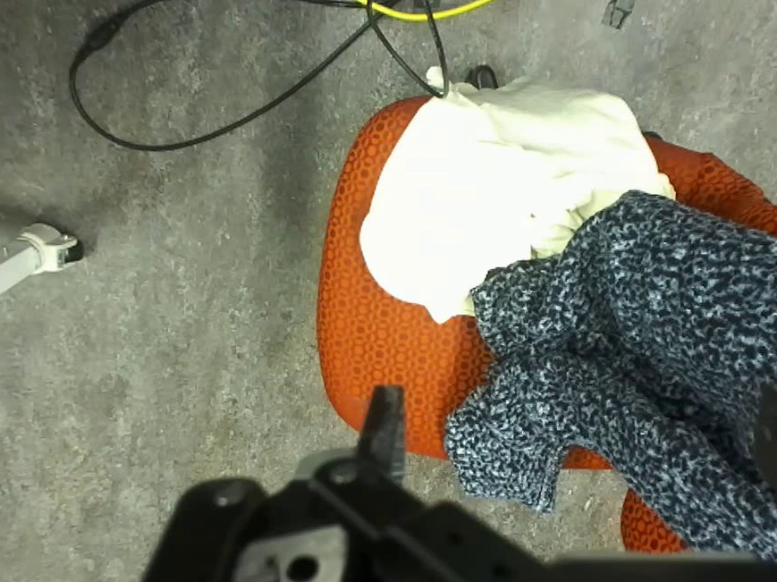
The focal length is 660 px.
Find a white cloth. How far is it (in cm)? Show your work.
Pixel: (521, 155)
Edges: (364, 257), (625, 104)
Size in the image = √((625 − 364)² + (257 − 104)²) = 303 px
Real size ≈ 36.2 cm
Distance from the camera = focal length × real size / size in the image = 660 × 36.2 / 303 = 78.9 cm
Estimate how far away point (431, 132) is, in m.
0.750
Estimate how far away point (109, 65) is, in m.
1.146
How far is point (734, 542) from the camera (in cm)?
52.9
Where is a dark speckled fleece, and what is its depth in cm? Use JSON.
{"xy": [684, 311], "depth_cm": 57.8}
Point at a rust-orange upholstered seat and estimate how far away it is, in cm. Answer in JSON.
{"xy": [382, 342], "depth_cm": 91.2}
